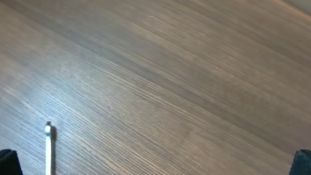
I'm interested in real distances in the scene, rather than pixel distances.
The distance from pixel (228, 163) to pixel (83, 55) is 24.1 cm.
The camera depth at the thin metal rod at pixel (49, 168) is 34.3 cm.
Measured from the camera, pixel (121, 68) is 40.0 cm away.
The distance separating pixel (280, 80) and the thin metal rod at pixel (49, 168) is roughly 33.4 cm.
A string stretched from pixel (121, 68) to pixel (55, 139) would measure 12.4 cm.
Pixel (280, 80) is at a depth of 41.9 cm.
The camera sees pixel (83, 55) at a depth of 40.1 cm.
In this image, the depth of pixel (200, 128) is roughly 38.0 cm.
